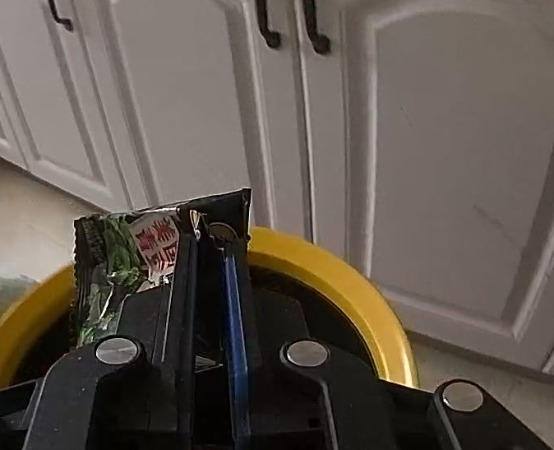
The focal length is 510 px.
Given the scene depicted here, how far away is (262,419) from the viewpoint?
2.94 inches

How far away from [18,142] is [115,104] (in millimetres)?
482

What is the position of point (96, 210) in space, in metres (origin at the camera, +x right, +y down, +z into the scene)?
(-0.435, -0.028, 1.171)

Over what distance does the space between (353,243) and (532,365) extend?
341mm

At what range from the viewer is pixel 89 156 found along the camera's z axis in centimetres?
95.1

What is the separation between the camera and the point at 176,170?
81.9 cm

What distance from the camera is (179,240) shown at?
0.392ft

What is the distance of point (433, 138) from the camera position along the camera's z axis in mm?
531

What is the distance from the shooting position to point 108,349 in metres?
0.08

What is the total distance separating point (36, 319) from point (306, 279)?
0.618 ft

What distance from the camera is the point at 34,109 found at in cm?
96.1

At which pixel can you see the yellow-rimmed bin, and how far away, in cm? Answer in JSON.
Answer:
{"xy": [385, 329], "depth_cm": 29.2}

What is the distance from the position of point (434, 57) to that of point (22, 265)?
100.5cm

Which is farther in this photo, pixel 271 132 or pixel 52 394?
pixel 271 132

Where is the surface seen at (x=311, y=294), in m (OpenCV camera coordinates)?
(0.024, 0.048, 0.344)

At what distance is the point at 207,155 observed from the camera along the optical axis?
750mm

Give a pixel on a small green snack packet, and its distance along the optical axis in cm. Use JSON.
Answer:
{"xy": [131, 262], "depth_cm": 12.5}

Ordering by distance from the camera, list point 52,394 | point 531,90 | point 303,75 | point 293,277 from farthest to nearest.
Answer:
point 303,75 > point 531,90 > point 293,277 > point 52,394

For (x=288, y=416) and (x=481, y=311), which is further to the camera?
(x=481, y=311)
